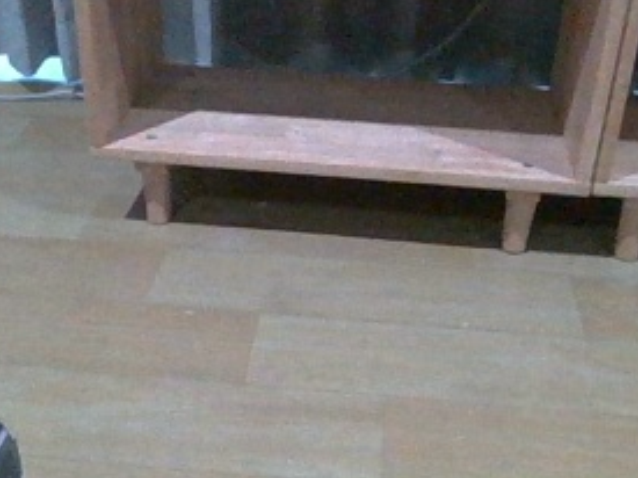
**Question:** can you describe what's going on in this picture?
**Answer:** a low piece of furniture with an open front stands on short tapered legs, with part of a similar unit beside it on the right. the floor in front is light brown with a plank pattern and mostly clear. some grey curtain-like fabric hangs in the background, and a bit of something dark pokes in at the bottom left.

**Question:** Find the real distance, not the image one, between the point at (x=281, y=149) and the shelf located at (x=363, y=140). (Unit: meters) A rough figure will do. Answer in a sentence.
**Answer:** distance from the point at (x=281, y=149) to the shelf located at (x=363, y=140) is roughly 0.11 m

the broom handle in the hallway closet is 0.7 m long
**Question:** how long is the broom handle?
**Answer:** the broom handle is 0.7 m long.

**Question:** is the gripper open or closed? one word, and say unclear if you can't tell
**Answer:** unclear

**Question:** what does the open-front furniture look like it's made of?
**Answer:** it looks like it's made of wood or a wood-look board.

